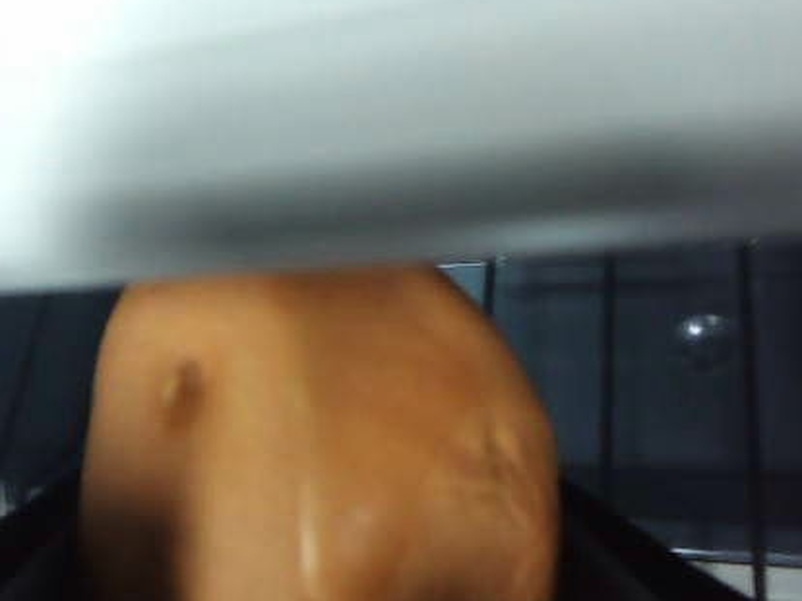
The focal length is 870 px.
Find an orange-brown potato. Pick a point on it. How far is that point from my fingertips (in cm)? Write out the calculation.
Where the fingertips would meet: pixel (324, 479), depth ≈ 13.4 cm
Orange-brown potato: pixel (320, 508), depth ≈ 8.2 cm
Ahead = object depth - fingertip depth = 8.2 - 13.4 = -5.2 cm
Right of the fingertips ≈ 0.0 cm
Down from the fingertips ≈ -0.7 cm
Straight-line distance = √(ahead² + right² + down²) = √((-5.2)² + 0.0² + (-0.7)²) = 5.2 cm
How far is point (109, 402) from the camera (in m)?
0.095
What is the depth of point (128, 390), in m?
0.092
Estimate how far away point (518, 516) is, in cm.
9.0
